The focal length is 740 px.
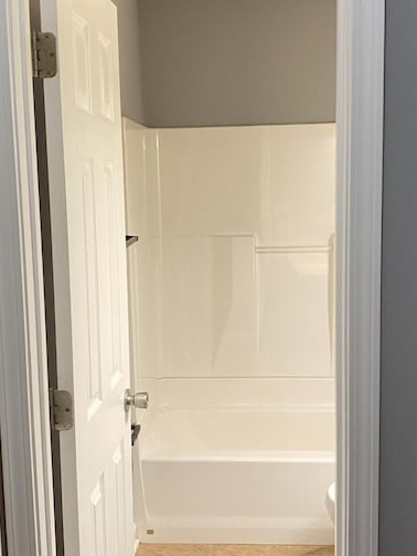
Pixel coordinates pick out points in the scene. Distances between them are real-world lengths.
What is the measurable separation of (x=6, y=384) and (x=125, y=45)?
7.63ft

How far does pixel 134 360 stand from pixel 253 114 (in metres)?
1.43

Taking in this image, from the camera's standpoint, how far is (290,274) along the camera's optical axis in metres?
3.95

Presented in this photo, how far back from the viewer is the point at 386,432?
146 centimetres

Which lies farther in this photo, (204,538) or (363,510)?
(204,538)

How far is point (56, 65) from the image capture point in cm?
157

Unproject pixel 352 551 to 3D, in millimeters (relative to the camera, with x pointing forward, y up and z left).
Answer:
(1478, -545, -287)

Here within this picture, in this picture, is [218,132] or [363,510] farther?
[218,132]

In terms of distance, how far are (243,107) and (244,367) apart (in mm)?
1387

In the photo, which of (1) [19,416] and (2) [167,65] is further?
(2) [167,65]

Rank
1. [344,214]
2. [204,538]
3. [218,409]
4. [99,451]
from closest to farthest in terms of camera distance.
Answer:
[344,214], [99,451], [204,538], [218,409]

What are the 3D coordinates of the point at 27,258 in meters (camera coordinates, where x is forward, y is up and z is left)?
(1.44, 0.04, 0.36)

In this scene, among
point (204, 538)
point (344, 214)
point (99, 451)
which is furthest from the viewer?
point (204, 538)

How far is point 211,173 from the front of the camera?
12.8 ft

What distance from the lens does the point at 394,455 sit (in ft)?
4.81

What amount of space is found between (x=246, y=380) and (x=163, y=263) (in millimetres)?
776

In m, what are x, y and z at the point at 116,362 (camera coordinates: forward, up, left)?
(2.08, -0.24, 0.26)

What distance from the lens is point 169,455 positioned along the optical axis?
329 cm

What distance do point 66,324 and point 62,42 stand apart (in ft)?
2.03

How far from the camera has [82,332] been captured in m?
1.74

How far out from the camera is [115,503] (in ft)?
6.80

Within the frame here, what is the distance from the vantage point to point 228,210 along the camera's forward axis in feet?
12.8

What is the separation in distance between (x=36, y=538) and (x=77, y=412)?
11.8 inches
